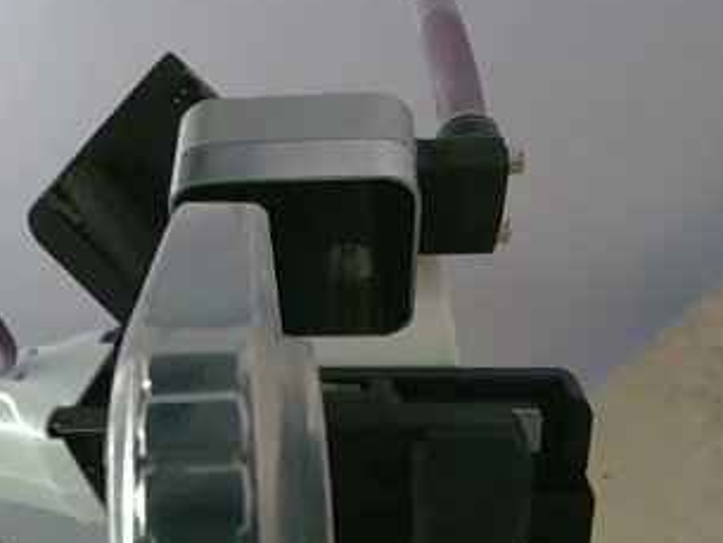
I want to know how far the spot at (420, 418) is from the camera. About 19.1 cm
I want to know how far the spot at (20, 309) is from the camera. About 75.4 cm
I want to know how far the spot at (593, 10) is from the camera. About 70.3 cm
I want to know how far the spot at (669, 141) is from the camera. About 74.0 cm
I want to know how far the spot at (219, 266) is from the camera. About 8.7 cm
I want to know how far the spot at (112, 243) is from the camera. About 25.7 cm
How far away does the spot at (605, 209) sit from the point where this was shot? About 75.5 cm
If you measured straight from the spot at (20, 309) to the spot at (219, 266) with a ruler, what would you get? About 72.2 cm
